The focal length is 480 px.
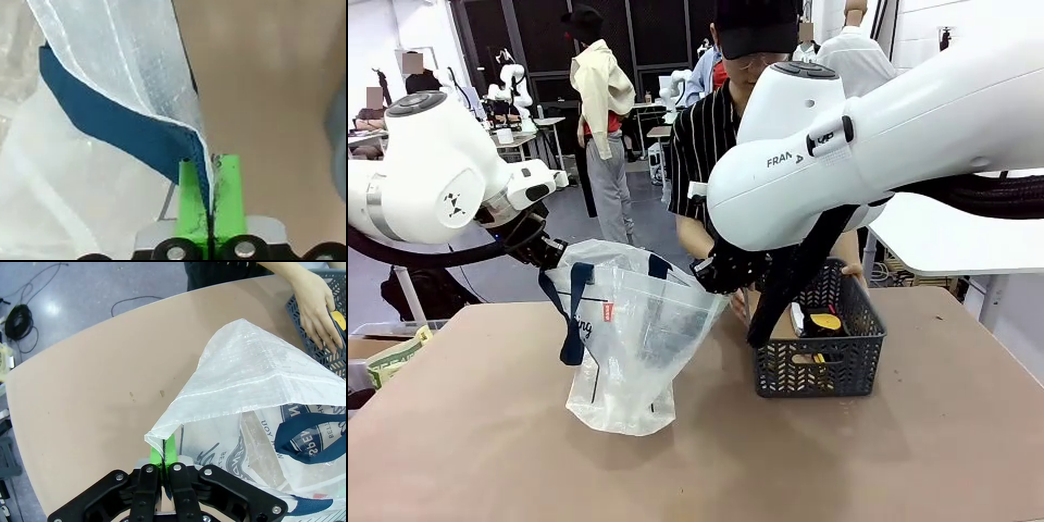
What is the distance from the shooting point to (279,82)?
34.4cm

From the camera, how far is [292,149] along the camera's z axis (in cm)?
34.6

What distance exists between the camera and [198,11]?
0.351 metres

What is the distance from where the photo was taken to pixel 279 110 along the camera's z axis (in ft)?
1.132

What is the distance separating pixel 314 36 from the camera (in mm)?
336

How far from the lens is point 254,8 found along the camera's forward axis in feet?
1.124

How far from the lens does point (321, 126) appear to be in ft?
1.117

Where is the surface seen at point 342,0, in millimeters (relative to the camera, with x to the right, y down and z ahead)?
(125, -91, 330)

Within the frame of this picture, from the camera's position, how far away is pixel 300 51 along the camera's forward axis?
339 mm

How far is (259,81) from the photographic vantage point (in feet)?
1.136
